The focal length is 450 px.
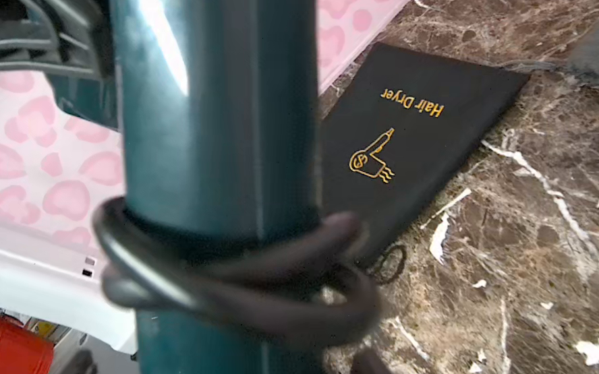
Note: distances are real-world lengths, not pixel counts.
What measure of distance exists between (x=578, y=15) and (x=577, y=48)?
0.073 metres

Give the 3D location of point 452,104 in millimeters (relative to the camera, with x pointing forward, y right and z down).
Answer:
(509, 157, -85)

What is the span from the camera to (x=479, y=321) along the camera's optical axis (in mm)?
408

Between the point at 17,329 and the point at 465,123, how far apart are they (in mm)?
712

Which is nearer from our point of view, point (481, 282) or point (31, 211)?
point (481, 282)

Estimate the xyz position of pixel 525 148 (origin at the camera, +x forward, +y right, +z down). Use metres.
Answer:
(0.453, 0.198, -0.037)

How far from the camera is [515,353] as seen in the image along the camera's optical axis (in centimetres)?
38.4

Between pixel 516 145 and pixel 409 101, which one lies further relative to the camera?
pixel 409 101

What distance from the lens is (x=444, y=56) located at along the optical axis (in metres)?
0.567

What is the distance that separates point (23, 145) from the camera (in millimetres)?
598

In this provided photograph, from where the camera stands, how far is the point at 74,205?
2.222 feet

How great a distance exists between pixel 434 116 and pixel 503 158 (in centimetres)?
8.4

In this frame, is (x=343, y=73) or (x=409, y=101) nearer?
(x=409, y=101)

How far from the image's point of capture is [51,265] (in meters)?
0.350

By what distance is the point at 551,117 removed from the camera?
0.453 m

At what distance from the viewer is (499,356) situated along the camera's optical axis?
0.389m

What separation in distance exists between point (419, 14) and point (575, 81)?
0.231 m
